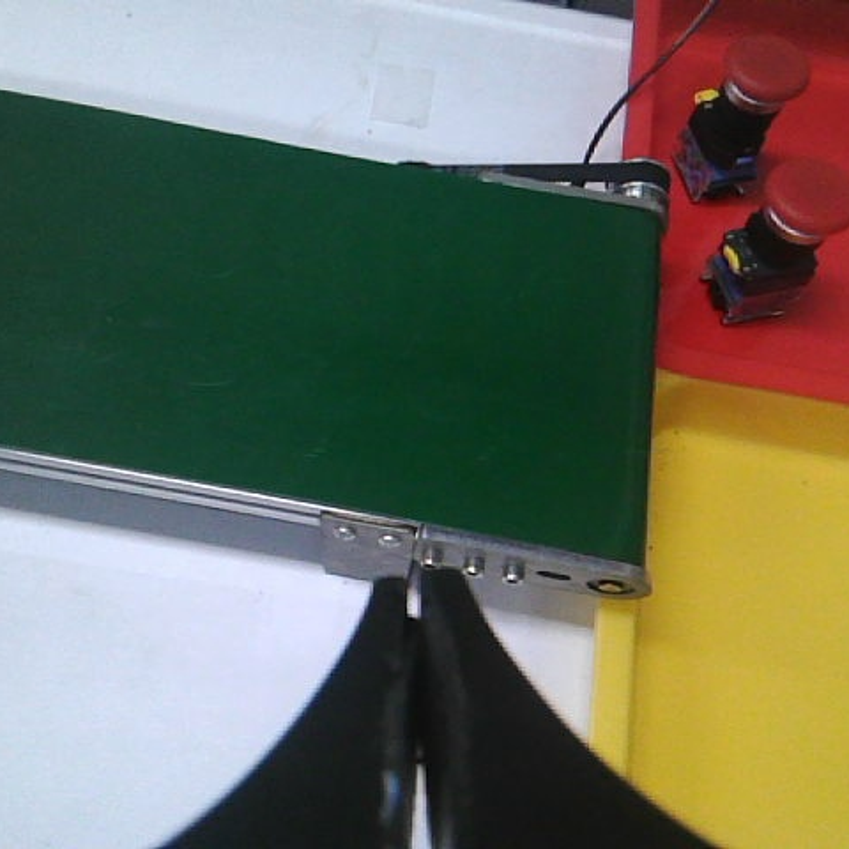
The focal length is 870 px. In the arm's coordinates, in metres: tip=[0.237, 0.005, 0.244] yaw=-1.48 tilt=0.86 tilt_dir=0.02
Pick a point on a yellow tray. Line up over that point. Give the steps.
Yellow tray: pixel (800, 706)
Where the gripper would land: (386, 796)
Gap right in the image: about 0.160 m
Gap up in the image: about 0.031 m
Image right, in the arm's axes = (cos(yaw), sin(yaw)) = (cos(-1.48), sin(-1.48)) = (0.091, -0.996)
Image up, in the arm's axes = (-sin(yaw), cos(yaw)) = (0.996, 0.091)
Move = gap right * image right + gap up * image up = 0.160 * (0.091, -0.996) + 0.031 * (0.996, 0.091) = (0.045, -0.157) m
Goal = tip + move = (0.237, 0.005) + (0.045, -0.157) = (0.282, -0.152) m
Distance to move = sqrt(0.045^2 + (-0.157)^2) = 0.163 m
Lined up before moving (within 0.02 m)? 0.163 >= 0.02, so no
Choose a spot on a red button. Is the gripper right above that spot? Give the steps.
Red button: pixel (764, 66)
Where the gripper would land: (386, 796)
Gap right in the image: about 0.165 m
Gap up in the image: about 0.287 m
Image right, in the arm's axes = (cos(yaw), sin(yaw)) = (cos(-1.48), sin(-1.48)) = (0.091, -0.996)
Image up, in the arm's axes = (-sin(yaw), cos(yaw)) = (0.996, 0.091)
Move = gap right * image right + gap up * image up = 0.165 * (0.091, -0.996) + 0.287 * (0.996, 0.091) = (0.301, -0.138) m
Goal = tip + move = (0.237, 0.005) + (0.301, -0.138) = (0.538, -0.133) m
Distance to move = sqrt(0.301^2 + (-0.138)^2) = 0.331 m
Lined up (within 0.02 m)? 0.331 >= 0.02, so no
